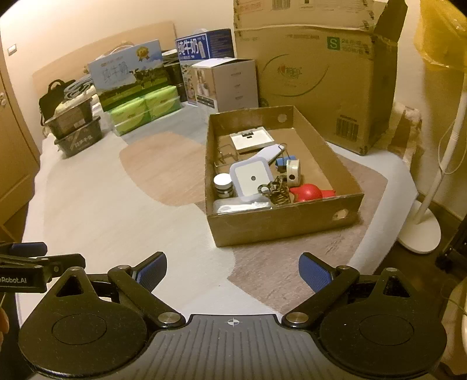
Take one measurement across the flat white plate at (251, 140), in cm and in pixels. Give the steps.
Physical size ≈ 9.0 cm
Opposite edges: (233, 144), (270, 135)
Apparent size = √((270 - 233)² + (144 - 135)²) = 38 px
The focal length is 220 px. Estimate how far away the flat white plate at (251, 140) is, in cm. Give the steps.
Depth = focal length · physical size / apparent size = 220 · 9.0 / 38 = 52.1 cm
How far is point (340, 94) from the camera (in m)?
0.379
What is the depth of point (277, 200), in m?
0.325
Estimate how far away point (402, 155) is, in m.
0.406
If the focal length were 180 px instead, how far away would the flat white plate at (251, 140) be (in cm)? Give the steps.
Depth = focal length · physical size / apparent size = 180 · 9.0 / 38 = 42.6 cm
